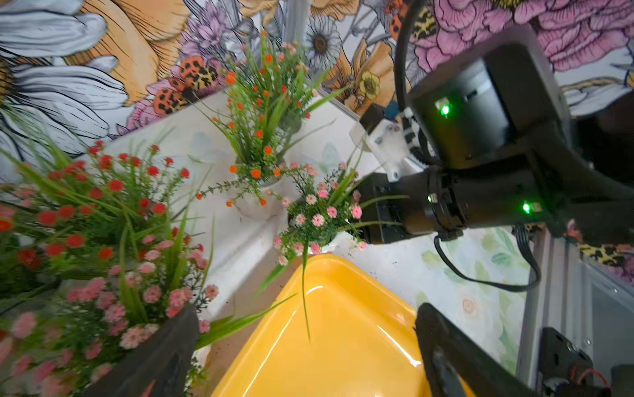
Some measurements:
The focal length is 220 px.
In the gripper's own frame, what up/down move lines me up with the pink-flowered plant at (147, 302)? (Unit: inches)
down by 2.0 inches
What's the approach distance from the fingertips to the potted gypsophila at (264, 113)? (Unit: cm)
23.4 centimeters
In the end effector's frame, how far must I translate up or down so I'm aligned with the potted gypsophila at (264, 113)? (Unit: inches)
up by 1.7 inches
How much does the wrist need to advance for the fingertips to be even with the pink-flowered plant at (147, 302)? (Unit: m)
0.047 meters
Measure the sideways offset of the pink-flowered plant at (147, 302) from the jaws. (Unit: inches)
left by 4.6 inches
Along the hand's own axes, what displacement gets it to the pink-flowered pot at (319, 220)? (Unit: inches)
right by 0.3 inches, down by 1.3 inches and forward by 4.7 inches
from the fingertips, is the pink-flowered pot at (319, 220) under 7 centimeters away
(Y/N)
N
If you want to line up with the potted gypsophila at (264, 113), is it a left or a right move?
left
